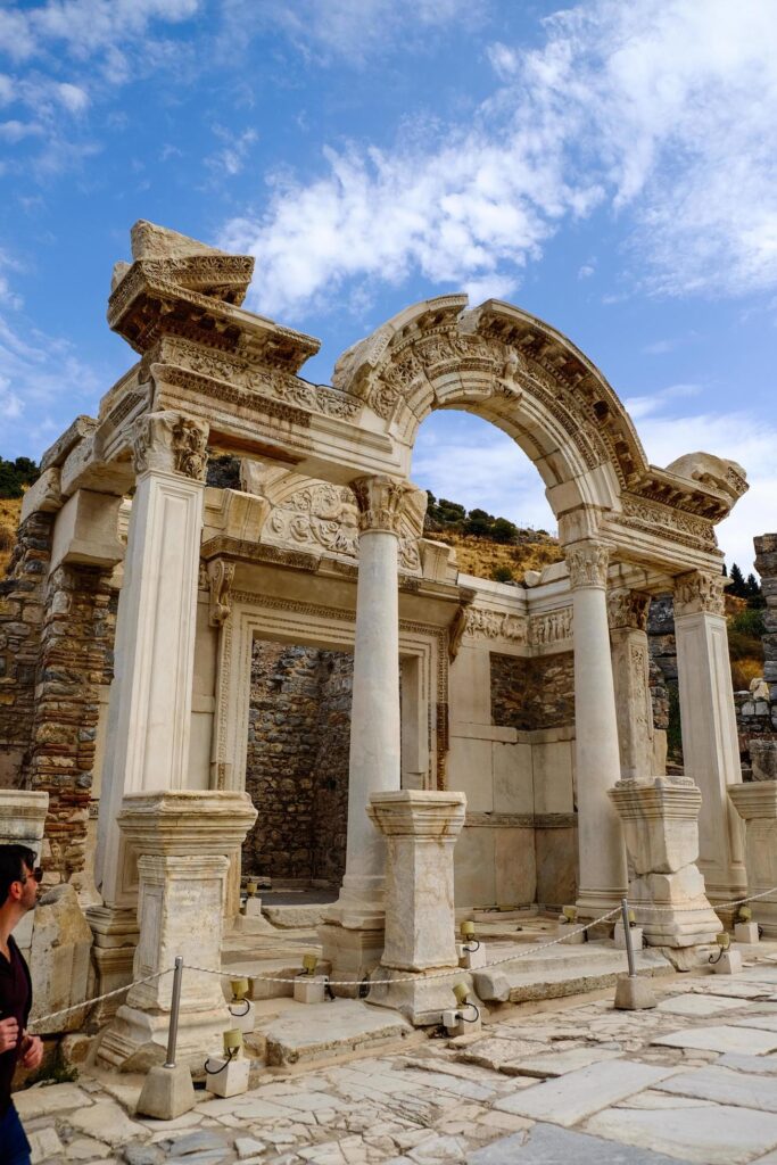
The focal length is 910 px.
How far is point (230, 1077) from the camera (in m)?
5.11
